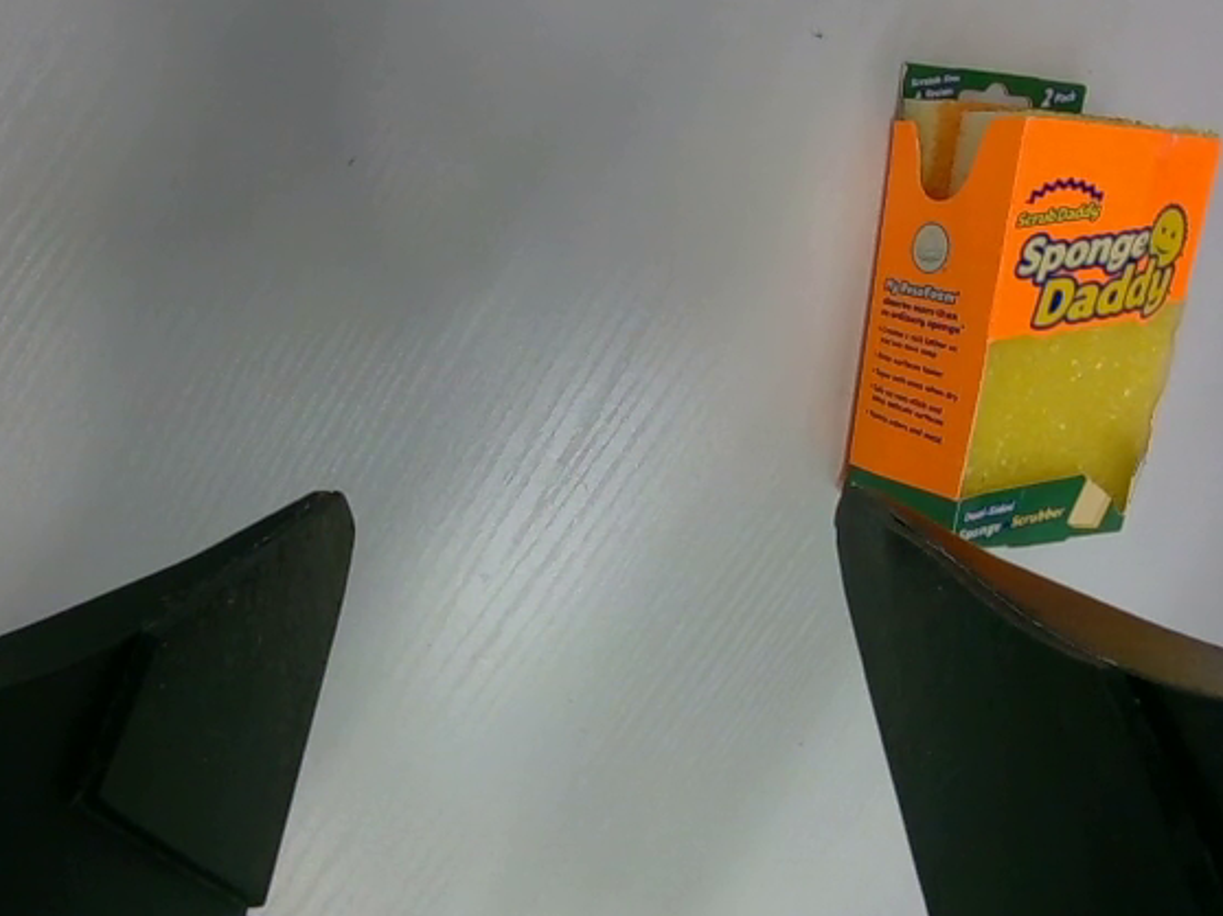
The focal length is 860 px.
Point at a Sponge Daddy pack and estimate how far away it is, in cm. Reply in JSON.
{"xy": [1039, 224], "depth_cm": 21.3}
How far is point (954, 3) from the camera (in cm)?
24.1
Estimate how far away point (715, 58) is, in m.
0.22
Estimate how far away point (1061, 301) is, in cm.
22.2
